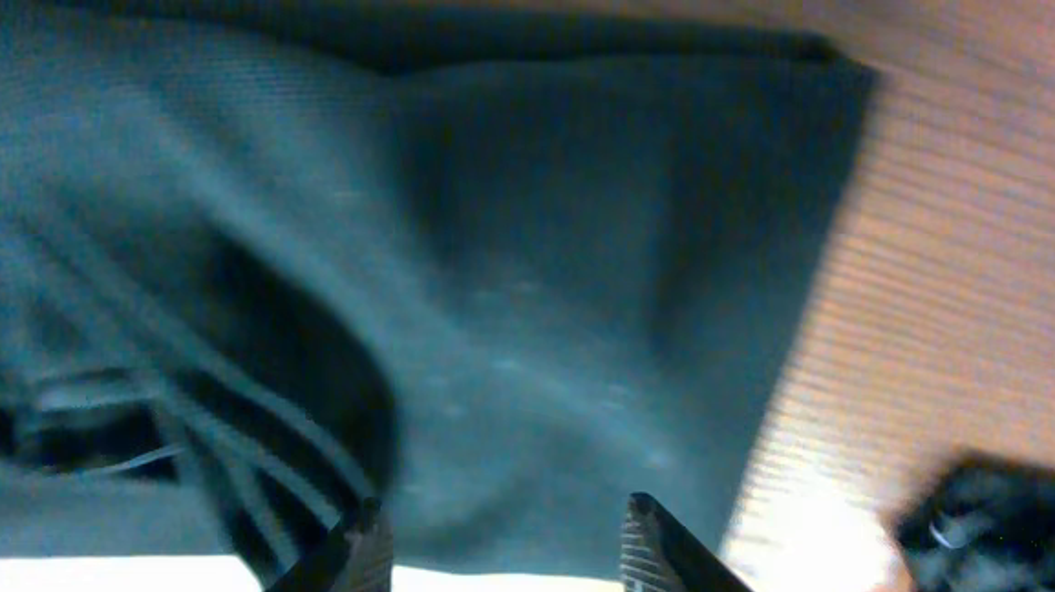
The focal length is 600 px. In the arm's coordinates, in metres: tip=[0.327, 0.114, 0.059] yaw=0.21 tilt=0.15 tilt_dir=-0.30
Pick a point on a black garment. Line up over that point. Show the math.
Black garment: pixel (390, 249)
Going straight down, the gripper lands at: (471, 331)
Error right in the image ≈ -0.018 m
Error up in the image ≈ 0.024 m
Image right, in the arm's axes = (cos(yaw), sin(yaw)) = (cos(0.21), sin(0.21)) = (0.978, 0.208)
Image up, in the arm's axes = (-sin(yaw), cos(yaw)) = (-0.208, 0.978)
Move = error right * image right + error up * image up = -0.018 * (0.978, 0.208) + 0.024 * (-0.208, 0.978) = (-0.023, 0.020) m
Goal = tip + move = (0.327, 0.114) + (-0.023, 0.020) = (0.304, 0.134) m
Distance to move = sqrt((-0.023)^2 + 0.020^2) = 0.030 m
Lined up before the move (within 0.02 m)? 0.030 >= 0.02, so no
